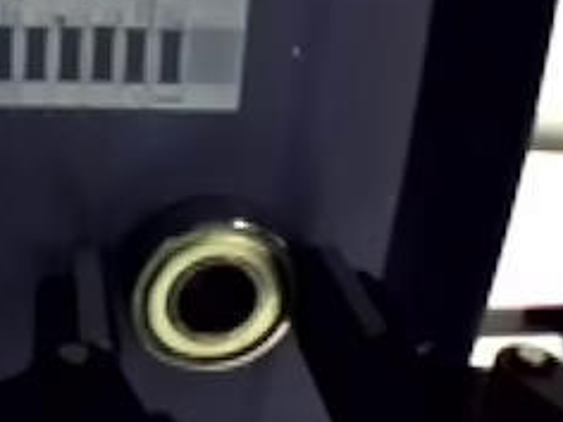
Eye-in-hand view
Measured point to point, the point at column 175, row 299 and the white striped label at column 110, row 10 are 5.7 cm apart.
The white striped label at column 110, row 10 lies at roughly 15.6 cm from the camera.
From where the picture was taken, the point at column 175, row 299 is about 17.7 cm away.
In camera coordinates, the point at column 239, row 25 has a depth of 16.4 cm.
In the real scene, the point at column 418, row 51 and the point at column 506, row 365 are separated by 6.5 cm, point to point.
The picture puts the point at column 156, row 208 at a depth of 17.6 cm.
